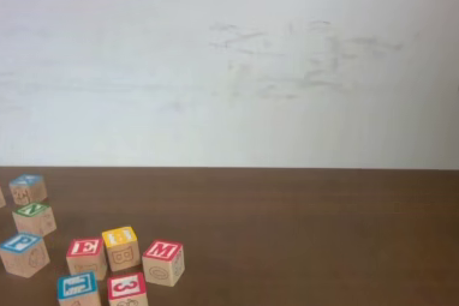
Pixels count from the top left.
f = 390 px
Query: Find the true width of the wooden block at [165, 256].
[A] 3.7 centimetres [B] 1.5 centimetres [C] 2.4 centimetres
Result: [A] 3.7 centimetres
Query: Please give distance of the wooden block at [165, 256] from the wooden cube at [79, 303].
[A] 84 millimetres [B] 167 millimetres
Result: [A] 84 millimetres
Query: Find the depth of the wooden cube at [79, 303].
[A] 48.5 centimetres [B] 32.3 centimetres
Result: [B] 32.3 centimetres
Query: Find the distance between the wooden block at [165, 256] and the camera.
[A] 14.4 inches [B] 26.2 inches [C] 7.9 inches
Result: [A] 14.4 inches
